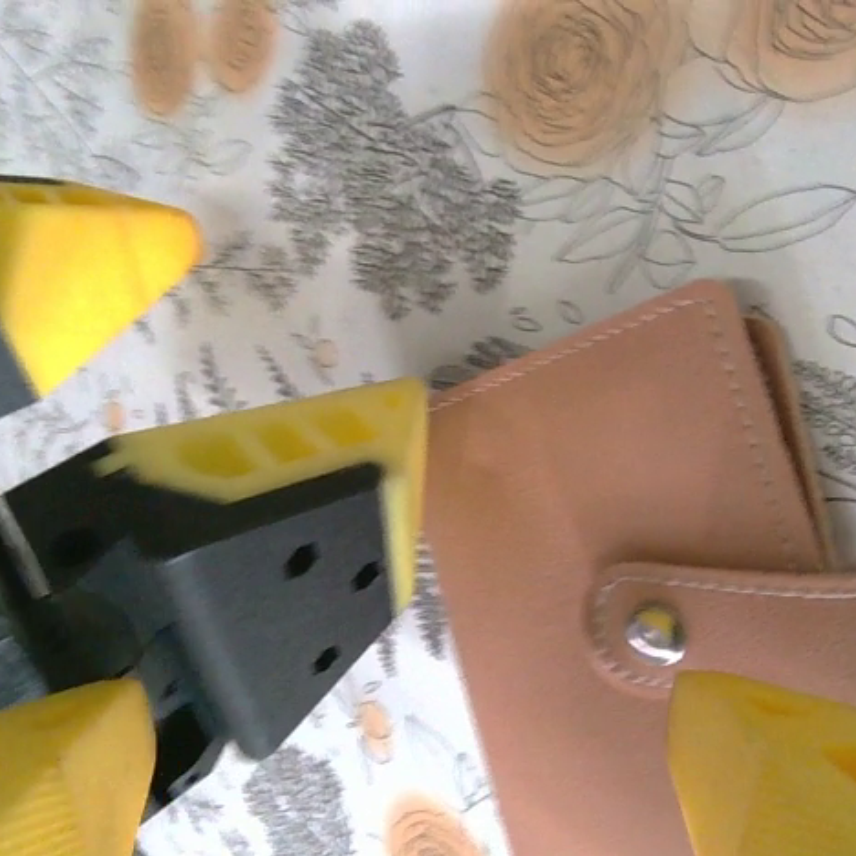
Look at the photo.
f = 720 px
Input: What's the distance from my viewpoint to the small silver snap at pixel 655,631?
Output: 118 mm
Input: Lining up with the card holder at pixel 630,535 — what's the left/right and up/down move for the gripper?
Output: right: 38 mm and up: 5 mm
Input: Relative to where the hand is now, is the small silver snap at pixel 655,631 left or right?
Output: right
Input: What's the approach-axis offset to the card holder at pixel 630,535 from the fingertips?
Output: 35 mm
